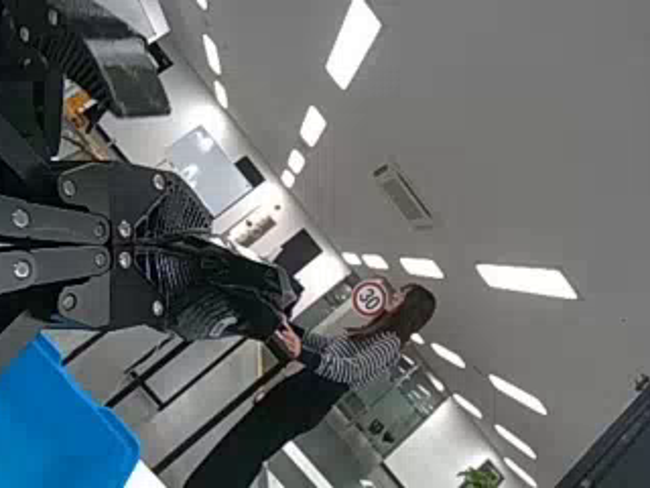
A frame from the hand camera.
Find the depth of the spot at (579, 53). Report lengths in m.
1.96 m

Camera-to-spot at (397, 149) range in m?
4.04 m

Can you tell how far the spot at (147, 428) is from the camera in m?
2.75 m

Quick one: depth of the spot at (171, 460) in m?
1.70 m

